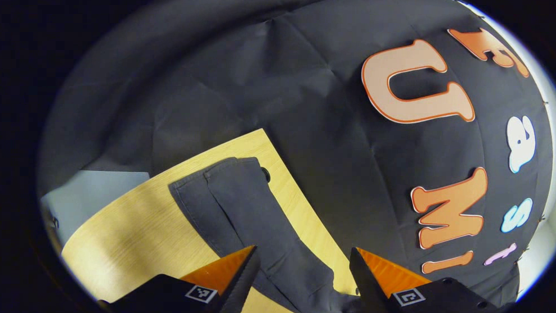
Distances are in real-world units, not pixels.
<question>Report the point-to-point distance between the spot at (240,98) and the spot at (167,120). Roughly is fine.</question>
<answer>335 millimeters</answer>
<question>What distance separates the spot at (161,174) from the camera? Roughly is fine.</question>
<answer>300 millimeters</answer>
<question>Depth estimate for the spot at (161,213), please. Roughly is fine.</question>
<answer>264 millimeters</answer>
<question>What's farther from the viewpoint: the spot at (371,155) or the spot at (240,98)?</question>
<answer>the spot at (240,98)</answer>
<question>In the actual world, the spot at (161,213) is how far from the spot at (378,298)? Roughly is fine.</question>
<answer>342 millimeters</answer>
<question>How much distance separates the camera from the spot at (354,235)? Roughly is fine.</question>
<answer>677 millimeters</answer>
